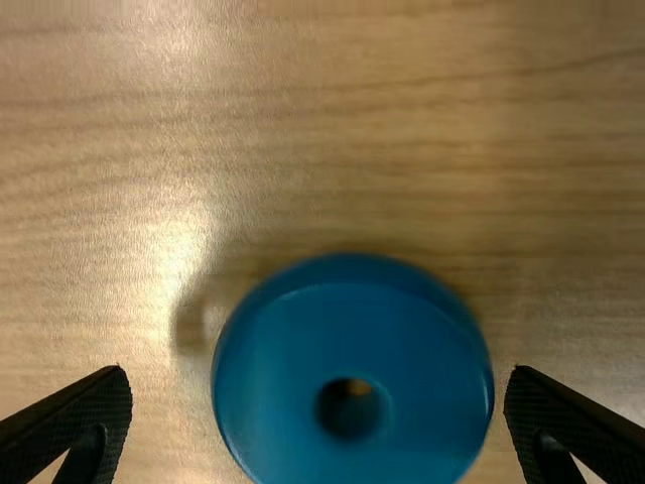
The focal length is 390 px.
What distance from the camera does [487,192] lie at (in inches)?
3.66

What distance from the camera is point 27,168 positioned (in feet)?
0.334

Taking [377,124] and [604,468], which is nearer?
[604,468]

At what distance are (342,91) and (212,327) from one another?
70mm

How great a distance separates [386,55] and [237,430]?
0.304 feet

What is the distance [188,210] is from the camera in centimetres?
10.0

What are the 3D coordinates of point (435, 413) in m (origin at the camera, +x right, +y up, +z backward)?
(0.026, -0.037, -0.085)

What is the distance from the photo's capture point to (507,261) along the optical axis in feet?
0.315

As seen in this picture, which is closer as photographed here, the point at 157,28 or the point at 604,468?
the point at 604,468

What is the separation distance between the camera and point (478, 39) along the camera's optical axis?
8.6cm

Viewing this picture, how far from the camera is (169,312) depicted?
107mm

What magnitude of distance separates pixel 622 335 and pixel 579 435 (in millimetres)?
45

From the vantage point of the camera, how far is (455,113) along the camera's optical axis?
9.0cm

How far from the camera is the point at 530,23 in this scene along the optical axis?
8.4 cm

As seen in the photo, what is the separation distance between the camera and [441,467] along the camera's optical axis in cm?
8.8

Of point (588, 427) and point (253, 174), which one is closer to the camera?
point (588, 427)

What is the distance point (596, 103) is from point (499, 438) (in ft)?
0.290

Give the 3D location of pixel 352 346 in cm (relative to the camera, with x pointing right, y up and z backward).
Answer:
(0.8, -2.2, -8.4)

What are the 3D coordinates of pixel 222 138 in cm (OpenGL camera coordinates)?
(-2.3, 2.6, -9.6)

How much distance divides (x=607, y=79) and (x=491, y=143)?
27 mm

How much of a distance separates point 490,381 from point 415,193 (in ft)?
0.150
